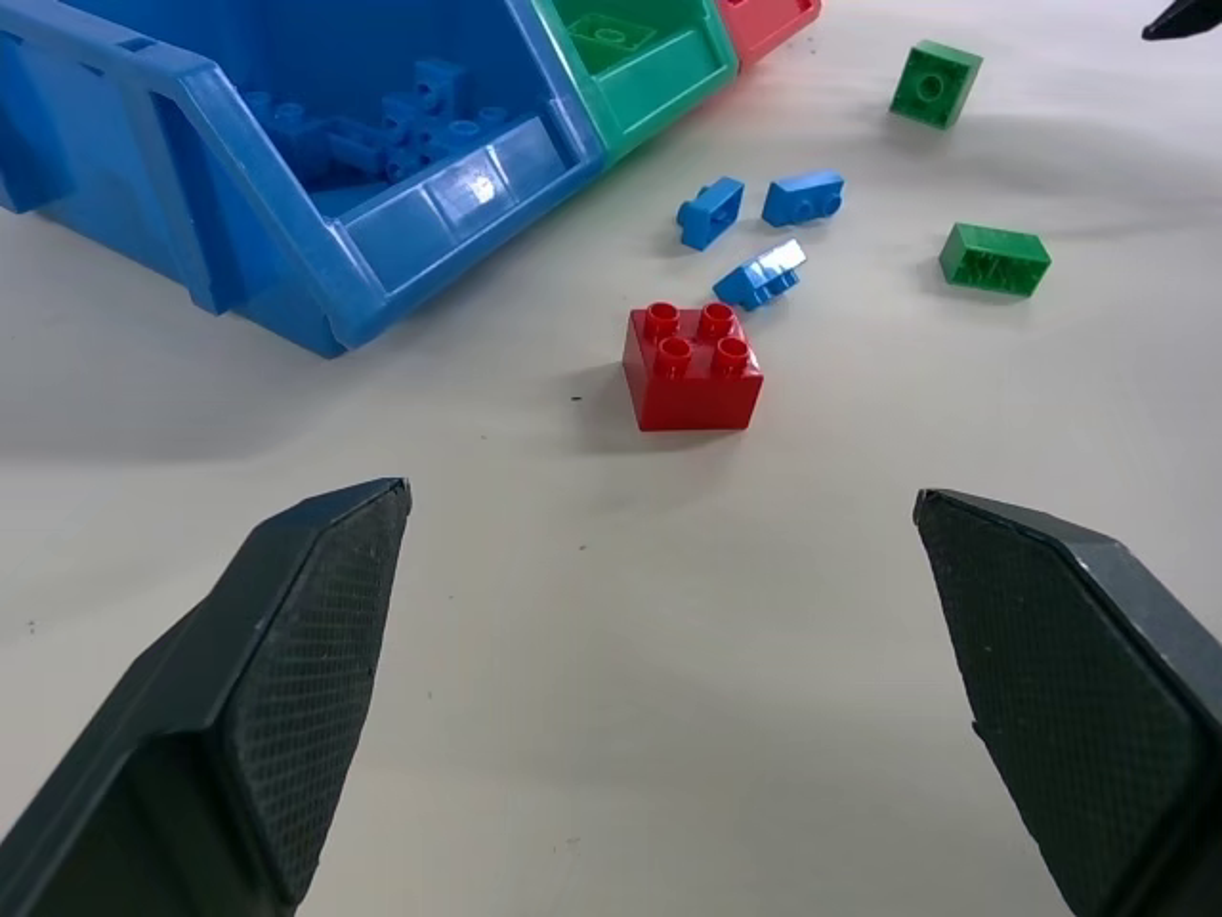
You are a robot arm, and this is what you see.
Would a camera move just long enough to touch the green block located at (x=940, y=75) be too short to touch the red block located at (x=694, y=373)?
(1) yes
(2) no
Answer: 2
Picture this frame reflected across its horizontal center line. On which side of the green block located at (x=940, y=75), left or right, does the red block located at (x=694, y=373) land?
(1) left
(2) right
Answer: 1
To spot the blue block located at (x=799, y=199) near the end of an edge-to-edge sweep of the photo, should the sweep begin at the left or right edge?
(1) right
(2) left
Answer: 2
